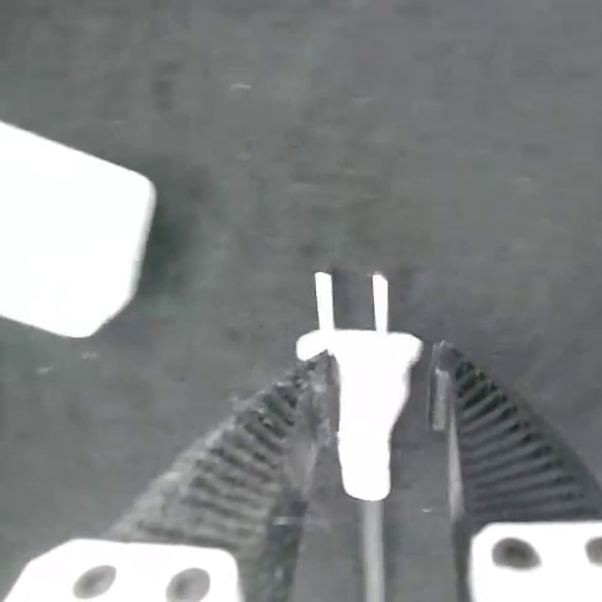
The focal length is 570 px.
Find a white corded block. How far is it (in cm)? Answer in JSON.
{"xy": [69, 212], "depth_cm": 10.1}
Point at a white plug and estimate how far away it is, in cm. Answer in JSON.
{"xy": [375, 358], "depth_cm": 11.9}
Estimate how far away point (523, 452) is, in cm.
9.5
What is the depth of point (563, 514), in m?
0.083
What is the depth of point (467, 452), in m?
0.095
